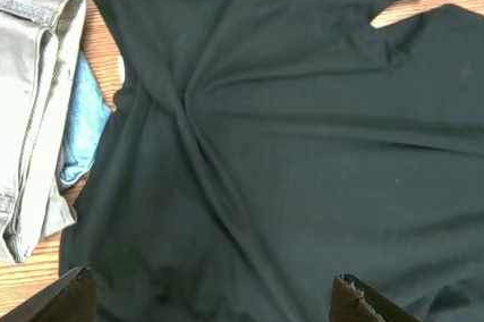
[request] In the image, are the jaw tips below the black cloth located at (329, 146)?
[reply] Yes.
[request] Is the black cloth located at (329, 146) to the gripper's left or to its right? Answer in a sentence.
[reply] In the photo, the black cloth located at (329, 146) is found to the right of the gripper.
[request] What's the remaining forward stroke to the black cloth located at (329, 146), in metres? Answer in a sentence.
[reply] Depth-wise, along the approach, the black cloth located at (329, 146) lies in front of the fingers by 0.260 metres.
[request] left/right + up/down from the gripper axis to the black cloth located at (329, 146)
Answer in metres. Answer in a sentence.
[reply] The in-plane displacement from the gripper axis to the black cloth located at (329, 146) amounts to 0.112 metres to the right and 0.078 metres down.
